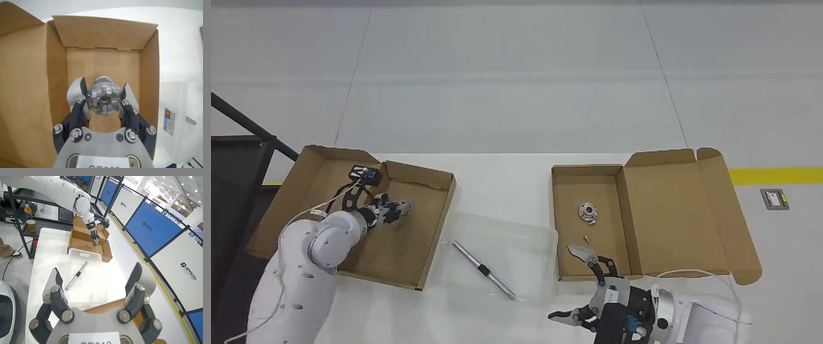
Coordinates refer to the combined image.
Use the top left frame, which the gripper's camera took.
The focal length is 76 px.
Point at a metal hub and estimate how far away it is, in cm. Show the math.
Position in the image: (102, 102)
Edge pixels: (94, 112), (115, 84)
Apparent span = √((115 − 94)² + (112 − 84)²) = 35 px
Real span ≈ 5.5 cm
Distance from the camera = focal length × real span ÷ apparent span = 76 × 5.5 ÷ 35 = 11.9 cm
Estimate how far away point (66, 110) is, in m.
0.184
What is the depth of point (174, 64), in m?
0.235
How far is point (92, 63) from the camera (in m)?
0.196
